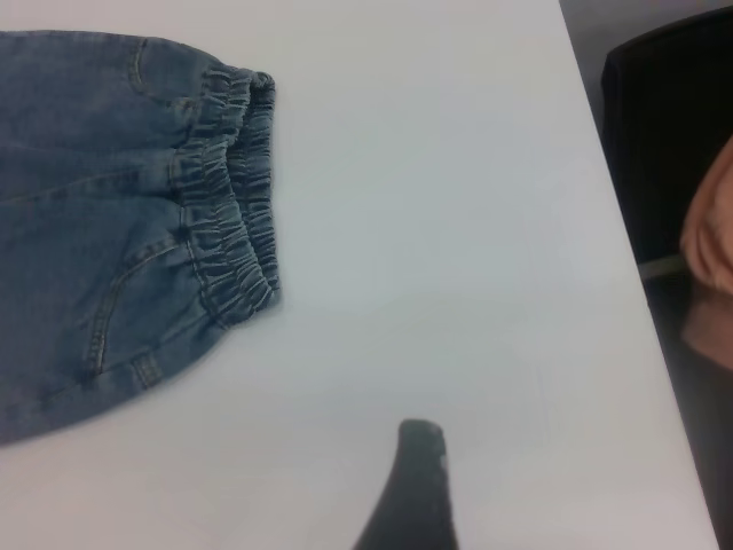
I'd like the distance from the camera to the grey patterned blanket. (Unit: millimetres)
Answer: No grey patterned blanket in view
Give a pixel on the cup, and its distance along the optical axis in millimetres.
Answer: Not in this picture
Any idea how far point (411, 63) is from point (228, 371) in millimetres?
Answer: 306
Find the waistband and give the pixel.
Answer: (234, 206)
